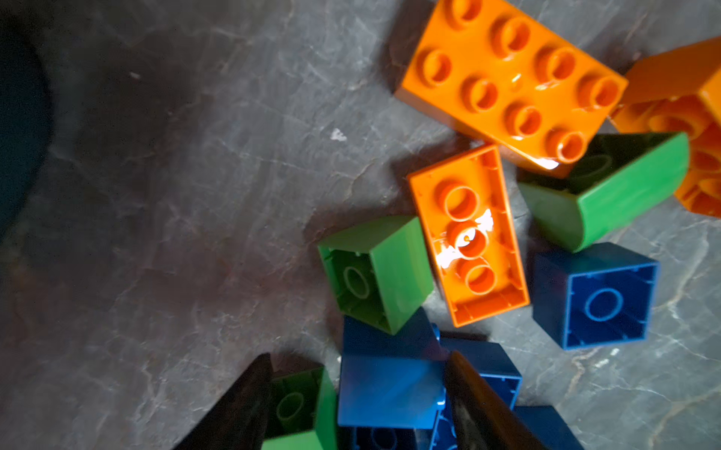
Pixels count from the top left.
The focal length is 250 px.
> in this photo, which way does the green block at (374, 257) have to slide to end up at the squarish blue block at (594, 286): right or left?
right
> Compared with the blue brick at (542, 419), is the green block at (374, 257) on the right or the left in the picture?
left
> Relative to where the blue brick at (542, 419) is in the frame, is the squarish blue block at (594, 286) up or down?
up
